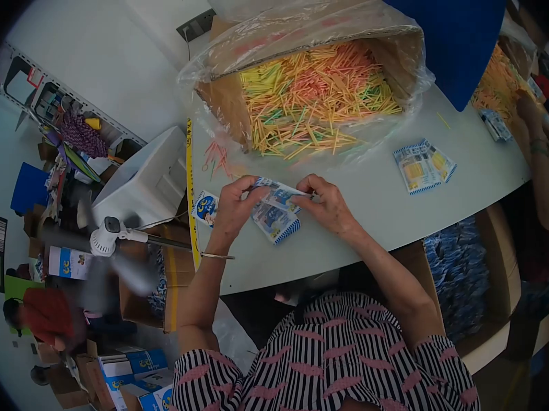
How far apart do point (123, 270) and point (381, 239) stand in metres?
0.72

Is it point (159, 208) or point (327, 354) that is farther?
point (159, 208)

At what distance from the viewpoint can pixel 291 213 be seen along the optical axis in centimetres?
41.5

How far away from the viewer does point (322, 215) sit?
318 millimetres

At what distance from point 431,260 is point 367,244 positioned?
377mm

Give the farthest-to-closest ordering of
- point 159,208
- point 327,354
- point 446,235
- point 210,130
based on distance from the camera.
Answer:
point 159,208
point 446,235
point 210,130
point 327,354

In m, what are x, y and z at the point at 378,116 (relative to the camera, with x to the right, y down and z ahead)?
(0.240, -0.208, 0.415)

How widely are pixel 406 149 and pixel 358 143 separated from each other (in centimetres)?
11.0

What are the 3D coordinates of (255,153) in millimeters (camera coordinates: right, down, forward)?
(-46, -126, 496)

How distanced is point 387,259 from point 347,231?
8.5 cm

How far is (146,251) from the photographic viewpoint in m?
1.10

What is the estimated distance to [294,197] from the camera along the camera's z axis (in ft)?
1.17

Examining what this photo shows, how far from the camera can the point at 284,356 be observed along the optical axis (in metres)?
0.25

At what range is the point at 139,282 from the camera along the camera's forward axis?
525 mm

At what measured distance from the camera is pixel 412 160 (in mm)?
370

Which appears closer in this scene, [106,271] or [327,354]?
[327,354]

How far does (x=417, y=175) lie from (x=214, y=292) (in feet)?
1.51

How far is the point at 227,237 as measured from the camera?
0.32m

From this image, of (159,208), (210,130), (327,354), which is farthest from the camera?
(159,208)

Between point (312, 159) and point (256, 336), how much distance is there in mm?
522

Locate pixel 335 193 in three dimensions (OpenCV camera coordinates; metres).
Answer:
(0.095, -0.019, 0.318)

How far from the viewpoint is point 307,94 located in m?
0.46

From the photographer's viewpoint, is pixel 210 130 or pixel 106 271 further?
pixel 106 271
